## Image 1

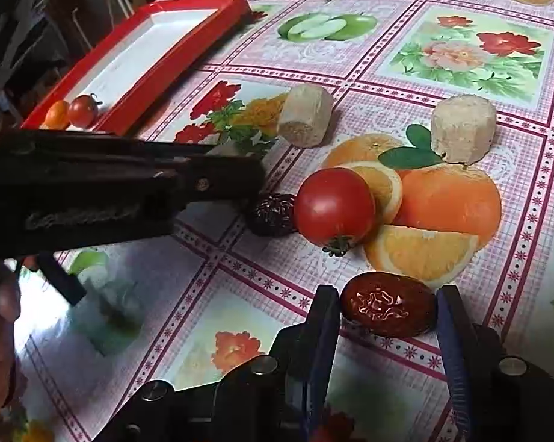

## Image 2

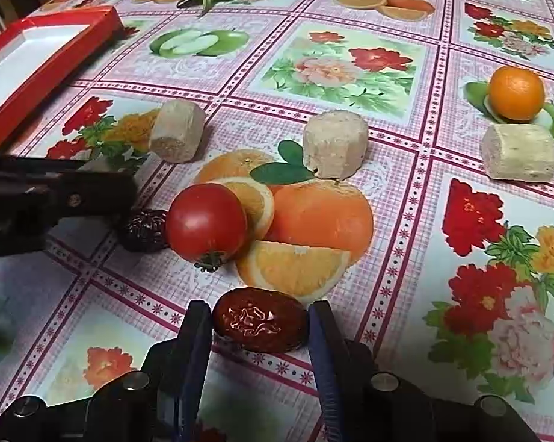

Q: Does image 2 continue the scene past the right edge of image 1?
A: yes
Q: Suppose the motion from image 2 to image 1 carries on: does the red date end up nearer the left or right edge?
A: right
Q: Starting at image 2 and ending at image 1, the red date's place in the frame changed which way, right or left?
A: right
